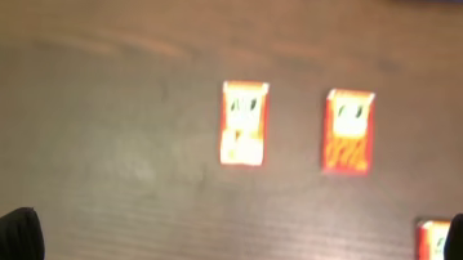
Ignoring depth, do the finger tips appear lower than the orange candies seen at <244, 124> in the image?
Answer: yes
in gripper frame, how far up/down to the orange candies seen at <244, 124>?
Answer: down: 110 mm
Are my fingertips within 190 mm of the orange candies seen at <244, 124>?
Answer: no
